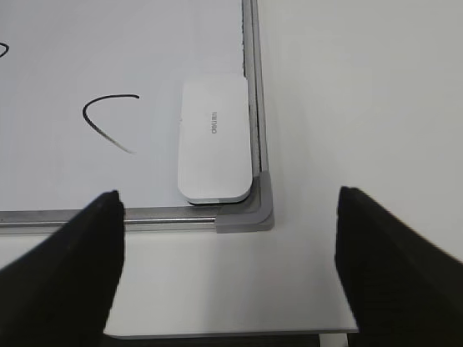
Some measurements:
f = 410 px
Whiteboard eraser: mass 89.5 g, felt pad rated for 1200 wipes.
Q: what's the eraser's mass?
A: The eraser's mass is 89.5 g.
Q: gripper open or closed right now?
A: It's open, with the two dark fingers well apart.
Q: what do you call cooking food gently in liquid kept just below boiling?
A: Simmering
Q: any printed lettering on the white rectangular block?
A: Yes, there's small dark lettering printed on it.
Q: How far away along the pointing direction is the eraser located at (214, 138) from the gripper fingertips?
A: 239 millimetres.
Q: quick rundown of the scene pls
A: A whiteboard with a grey frame lies on a plain pale surface, and one corner of it is in view. A white rectangular block that looks like a board eraser sits near that corner, with a curved black pen stroke to its left.
